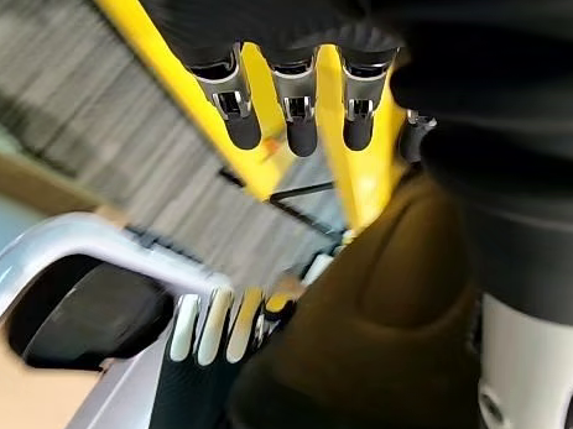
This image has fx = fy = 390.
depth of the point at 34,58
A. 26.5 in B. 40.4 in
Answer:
A
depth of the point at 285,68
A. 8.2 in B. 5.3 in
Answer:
B
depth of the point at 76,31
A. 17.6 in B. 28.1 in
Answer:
B
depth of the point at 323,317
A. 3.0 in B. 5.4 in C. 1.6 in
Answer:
B
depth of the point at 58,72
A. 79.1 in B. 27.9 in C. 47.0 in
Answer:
B
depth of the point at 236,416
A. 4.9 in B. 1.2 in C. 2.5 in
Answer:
A
